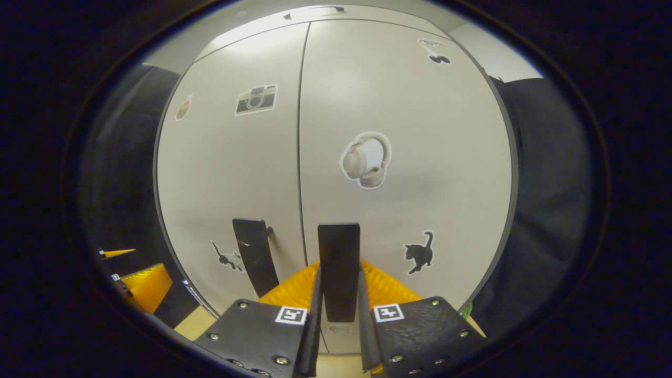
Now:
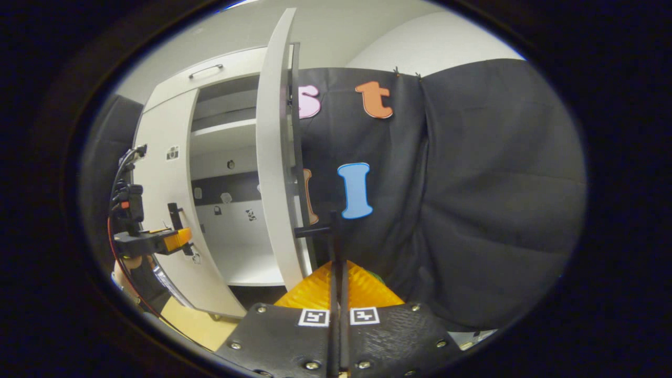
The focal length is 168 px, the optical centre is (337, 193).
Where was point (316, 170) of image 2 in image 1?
hidden
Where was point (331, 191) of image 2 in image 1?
hidden
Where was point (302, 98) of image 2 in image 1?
hidden
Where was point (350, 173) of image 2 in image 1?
hidden
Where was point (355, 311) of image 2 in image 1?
on the gripper
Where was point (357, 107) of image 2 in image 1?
hidden
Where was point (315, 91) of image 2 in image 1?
hidden
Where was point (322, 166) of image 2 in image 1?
hidden
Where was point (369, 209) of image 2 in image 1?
hidden
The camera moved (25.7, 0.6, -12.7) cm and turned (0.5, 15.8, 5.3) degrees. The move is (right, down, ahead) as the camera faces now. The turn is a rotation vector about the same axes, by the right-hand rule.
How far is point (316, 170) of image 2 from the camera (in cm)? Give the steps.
Match in image 1: hidden, so can't triangulate
Depth by eye: about 78.3 cm
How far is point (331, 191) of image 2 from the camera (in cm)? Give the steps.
Match in image 1: hidden, so can't triangulate
Depth by eye: about 80.8 cm
